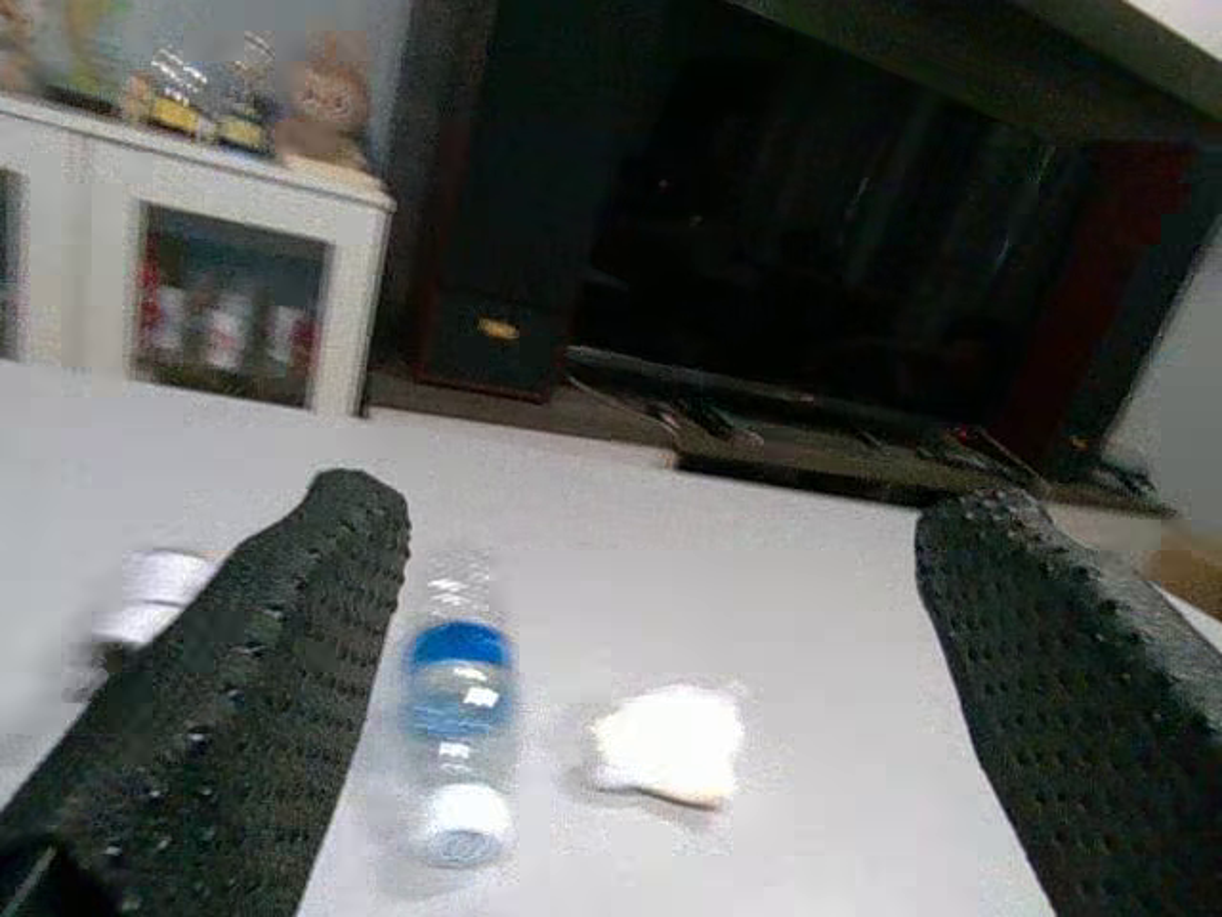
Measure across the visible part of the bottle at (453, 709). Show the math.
Physical size: about 4.5 cm
Edges: (407, 709), (514, 709)
Apparent size = 514 - 407 = 107 px
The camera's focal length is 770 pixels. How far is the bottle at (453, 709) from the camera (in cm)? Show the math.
Distance = focal length * physical size / apparent size = 770 * 4.5 / 107 = 32.4 cm
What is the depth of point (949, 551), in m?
0.09
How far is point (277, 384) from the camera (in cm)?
113.5
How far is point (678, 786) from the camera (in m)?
0.33
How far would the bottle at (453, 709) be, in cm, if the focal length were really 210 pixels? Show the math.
Distance = focal length * physical size / apparent size = 210 * 4.5 / 107 = 8.8 cm
